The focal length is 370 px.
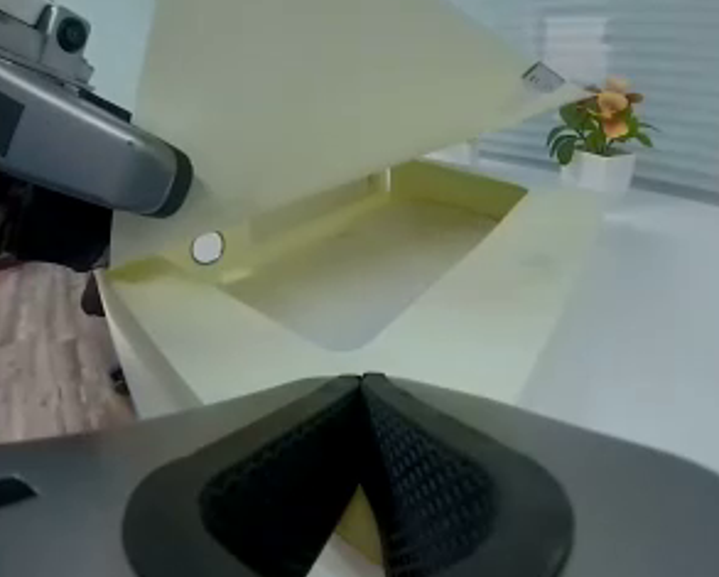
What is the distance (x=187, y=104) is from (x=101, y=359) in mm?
1577

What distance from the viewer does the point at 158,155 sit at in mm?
98

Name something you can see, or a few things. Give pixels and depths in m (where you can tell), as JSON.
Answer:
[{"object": "round white stud", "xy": [207, 251]}, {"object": "shallow tray", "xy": [384, 261], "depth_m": 0.305}]

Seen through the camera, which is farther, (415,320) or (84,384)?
(84,384)

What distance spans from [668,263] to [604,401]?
18.9 cm

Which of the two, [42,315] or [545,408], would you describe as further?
[42,315]

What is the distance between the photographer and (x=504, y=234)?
22.2cm

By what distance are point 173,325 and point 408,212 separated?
274 millimetres

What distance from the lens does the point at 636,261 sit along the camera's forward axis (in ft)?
0.926

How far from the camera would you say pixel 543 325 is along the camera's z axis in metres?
0.155

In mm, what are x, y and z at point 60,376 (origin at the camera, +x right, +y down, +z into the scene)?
(-1116, 392, 1225)

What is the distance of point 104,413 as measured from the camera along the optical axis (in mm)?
1103

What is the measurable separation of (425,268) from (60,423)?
1373 mm

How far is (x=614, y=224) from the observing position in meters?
0.346

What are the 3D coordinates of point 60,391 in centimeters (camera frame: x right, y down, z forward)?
(-106.5, 42.9, 116.8)

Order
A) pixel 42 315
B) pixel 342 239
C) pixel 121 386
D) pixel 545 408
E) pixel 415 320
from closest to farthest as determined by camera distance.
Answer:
pixel 415 320 → pixel 545 408 → pixel 342 239 → pixel 121 386 → pixel 42 315

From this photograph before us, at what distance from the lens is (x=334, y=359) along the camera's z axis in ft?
0.475

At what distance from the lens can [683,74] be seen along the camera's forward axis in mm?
338
